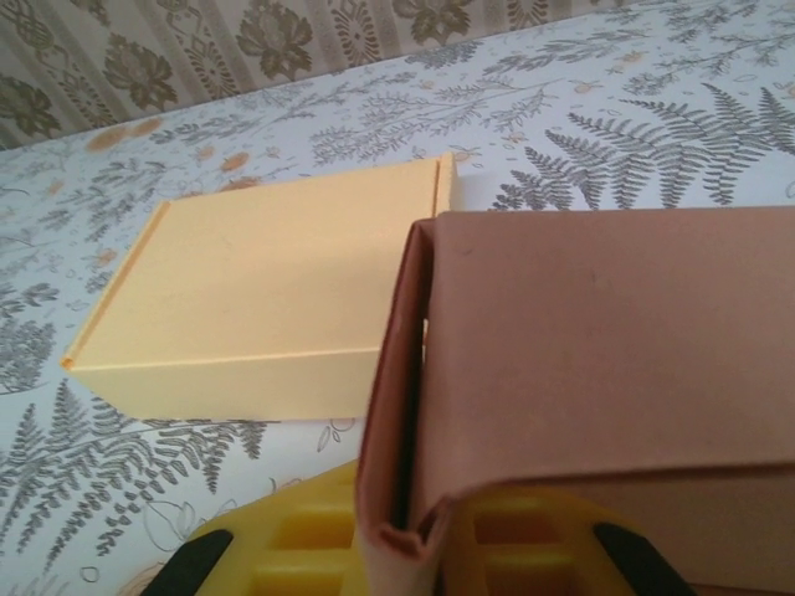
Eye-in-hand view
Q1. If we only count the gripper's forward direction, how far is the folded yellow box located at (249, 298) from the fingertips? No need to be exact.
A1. 10 cm in the pointing direction.

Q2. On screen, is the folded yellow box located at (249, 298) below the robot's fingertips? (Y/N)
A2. N.

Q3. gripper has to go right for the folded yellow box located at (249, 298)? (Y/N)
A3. N

